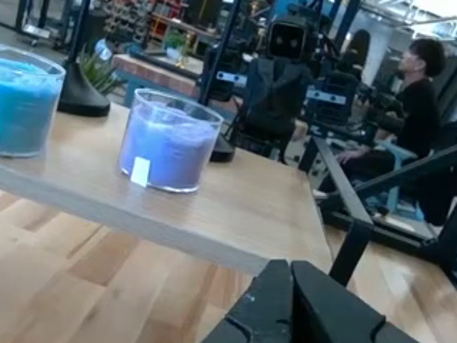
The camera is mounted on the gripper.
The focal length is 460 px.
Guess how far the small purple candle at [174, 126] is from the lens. about 25.3 centimetres
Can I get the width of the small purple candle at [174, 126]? about 4.8 centimetres
